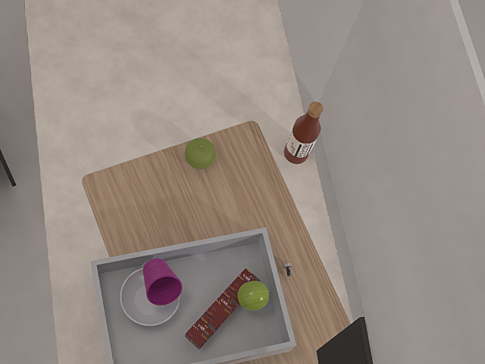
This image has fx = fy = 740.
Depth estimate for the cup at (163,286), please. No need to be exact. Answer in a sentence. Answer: From the lens, the cup at (163,286) is about 1.6 m away.
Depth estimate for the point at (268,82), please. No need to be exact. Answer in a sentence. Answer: From the lens, the point at (268,82) is about 1.8 m away.
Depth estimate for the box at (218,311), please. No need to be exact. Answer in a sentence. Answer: From the lens, the box at (218,311) is about 1.6 m away.
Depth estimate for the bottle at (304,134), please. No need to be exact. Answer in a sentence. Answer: From the lens, the bottle at (304,134) is about 1.6 m away.
